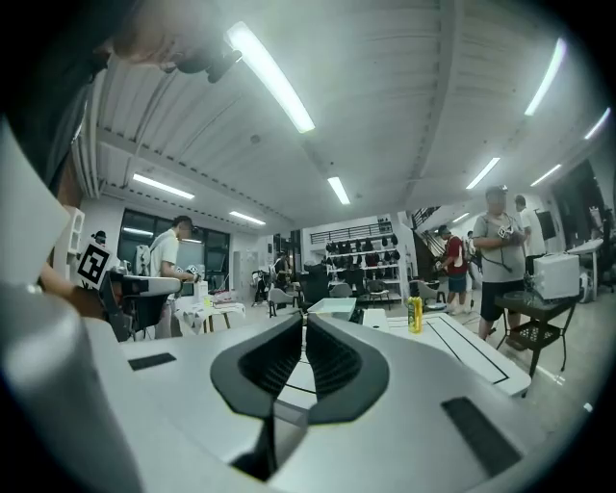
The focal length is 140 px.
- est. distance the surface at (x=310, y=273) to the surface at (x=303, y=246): 3.34m
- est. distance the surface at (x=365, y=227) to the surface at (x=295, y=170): 4.87m
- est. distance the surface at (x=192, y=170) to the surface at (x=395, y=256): 4.99m
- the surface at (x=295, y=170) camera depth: 2.66m
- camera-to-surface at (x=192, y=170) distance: 2.17m
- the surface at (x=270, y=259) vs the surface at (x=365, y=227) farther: the surface at (x=365, y=227)
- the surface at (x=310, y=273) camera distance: 2.49m
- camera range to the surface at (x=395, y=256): 3.51m
